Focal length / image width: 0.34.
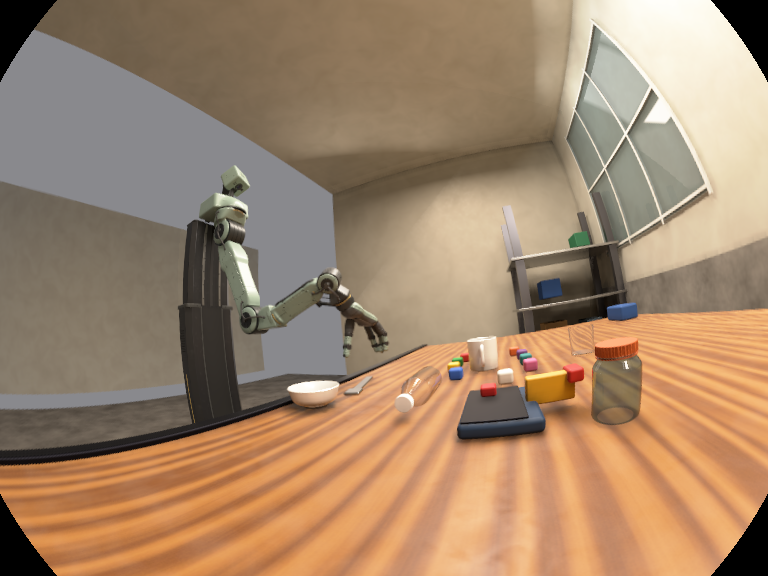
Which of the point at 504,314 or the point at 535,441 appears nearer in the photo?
the point at 535,441

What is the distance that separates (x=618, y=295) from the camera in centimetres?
208.7

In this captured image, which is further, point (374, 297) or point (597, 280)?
point (374, 297)

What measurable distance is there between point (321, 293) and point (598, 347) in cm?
71.4

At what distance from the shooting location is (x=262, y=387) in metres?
4.476

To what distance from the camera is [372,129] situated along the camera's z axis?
3.126 metres

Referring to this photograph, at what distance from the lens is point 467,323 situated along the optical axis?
3633mm

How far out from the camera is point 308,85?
7.218 ft

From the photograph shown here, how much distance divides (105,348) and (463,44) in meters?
7.293

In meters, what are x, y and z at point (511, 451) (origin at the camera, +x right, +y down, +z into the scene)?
(0.159, 0.204, 0.257)

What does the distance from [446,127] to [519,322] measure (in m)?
2.863

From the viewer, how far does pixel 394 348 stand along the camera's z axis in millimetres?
4028

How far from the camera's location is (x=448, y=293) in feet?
12.421

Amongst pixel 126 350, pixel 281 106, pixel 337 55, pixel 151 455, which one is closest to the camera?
pixel 151 455

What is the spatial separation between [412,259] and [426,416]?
368.7 cm

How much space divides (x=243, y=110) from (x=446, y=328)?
4.011m

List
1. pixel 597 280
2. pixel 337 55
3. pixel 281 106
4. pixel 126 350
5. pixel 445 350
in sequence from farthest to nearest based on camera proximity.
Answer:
pixel 126 350 → pixel 597 280 → pixel 281 106 → pixel 337 55 → pixel 445 350

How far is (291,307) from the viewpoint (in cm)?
80.6

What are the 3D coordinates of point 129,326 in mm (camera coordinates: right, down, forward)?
(-5219, 790, 3540)

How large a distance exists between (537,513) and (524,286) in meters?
2.785

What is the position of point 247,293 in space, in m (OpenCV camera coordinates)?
(-0.495, 0.020, 0.864)

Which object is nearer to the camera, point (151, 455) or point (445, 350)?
point (151, 455)

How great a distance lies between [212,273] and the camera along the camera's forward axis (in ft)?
3.329
